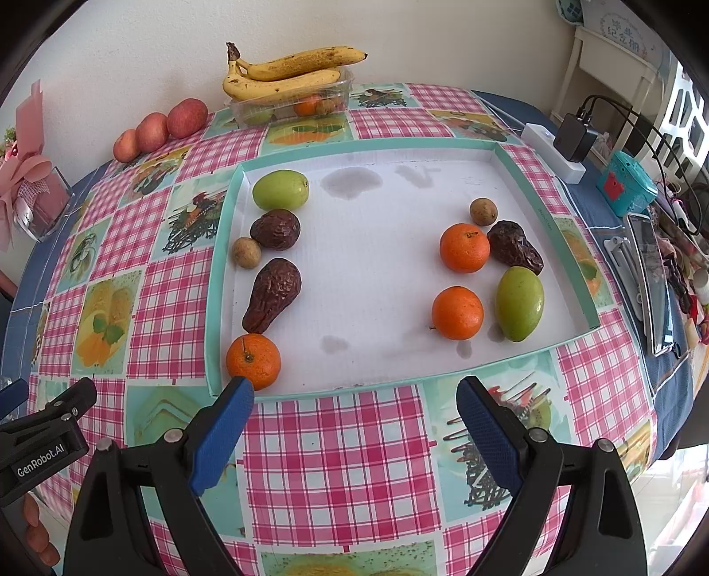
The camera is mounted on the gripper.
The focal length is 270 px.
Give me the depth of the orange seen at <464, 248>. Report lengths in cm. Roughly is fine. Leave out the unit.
18
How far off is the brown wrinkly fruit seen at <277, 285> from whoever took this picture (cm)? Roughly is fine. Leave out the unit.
17
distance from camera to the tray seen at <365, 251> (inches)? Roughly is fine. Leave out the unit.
8
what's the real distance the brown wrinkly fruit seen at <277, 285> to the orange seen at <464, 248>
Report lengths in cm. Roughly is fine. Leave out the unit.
13
